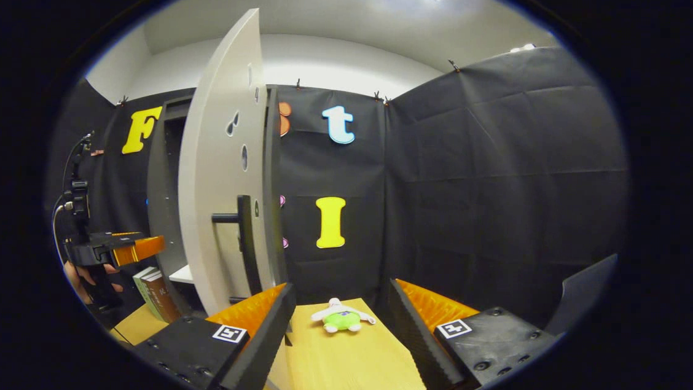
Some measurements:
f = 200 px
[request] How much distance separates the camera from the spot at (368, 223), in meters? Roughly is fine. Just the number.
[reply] 1.2
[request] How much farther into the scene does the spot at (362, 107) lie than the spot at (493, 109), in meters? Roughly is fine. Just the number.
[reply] 0.7
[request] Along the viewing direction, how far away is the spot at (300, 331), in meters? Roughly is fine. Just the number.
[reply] 0.6
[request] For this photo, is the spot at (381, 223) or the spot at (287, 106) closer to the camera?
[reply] spot at (287, 106)
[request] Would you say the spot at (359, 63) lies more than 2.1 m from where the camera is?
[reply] no
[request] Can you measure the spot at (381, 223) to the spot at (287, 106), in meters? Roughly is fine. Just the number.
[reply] 1.0
